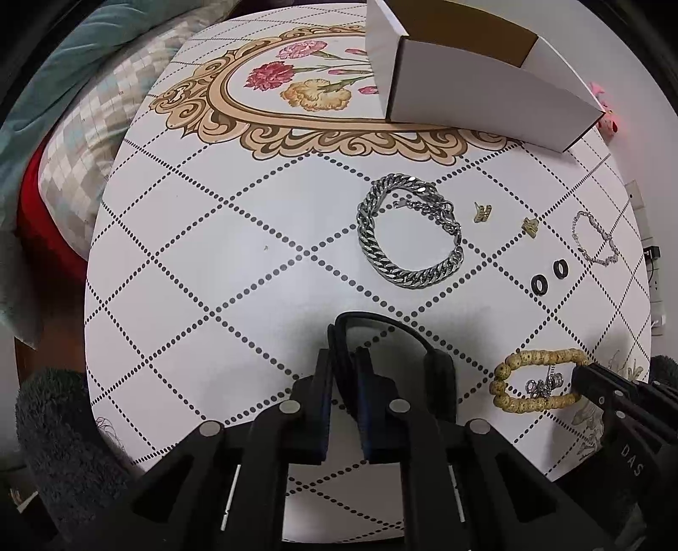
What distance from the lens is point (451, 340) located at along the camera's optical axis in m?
0.13

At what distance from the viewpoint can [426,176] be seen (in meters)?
0.14

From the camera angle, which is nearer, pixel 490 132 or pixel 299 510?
pixel 299 510

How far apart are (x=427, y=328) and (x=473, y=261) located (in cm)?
4.9

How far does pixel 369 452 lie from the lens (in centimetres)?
6.4

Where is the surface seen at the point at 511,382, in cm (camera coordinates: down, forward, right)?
(5.8, 12.7, 10.4)

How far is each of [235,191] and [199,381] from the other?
117mm

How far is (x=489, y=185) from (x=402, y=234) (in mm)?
77

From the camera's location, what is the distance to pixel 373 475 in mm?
120

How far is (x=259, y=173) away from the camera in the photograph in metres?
0.15

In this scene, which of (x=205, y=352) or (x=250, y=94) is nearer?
(x=205, y=352)

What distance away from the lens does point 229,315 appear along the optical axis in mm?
134

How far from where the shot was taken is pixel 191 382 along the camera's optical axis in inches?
5.03

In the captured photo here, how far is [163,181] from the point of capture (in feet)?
0.48

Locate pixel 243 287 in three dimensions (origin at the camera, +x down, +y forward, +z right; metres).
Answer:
(0.000, 0.136, -0.054)

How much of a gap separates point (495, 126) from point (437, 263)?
12.6 centimetres

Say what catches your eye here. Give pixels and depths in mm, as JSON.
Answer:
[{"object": "table", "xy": [178, 262], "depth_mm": 138}]

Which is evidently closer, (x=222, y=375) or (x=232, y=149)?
(x=222, y=375)
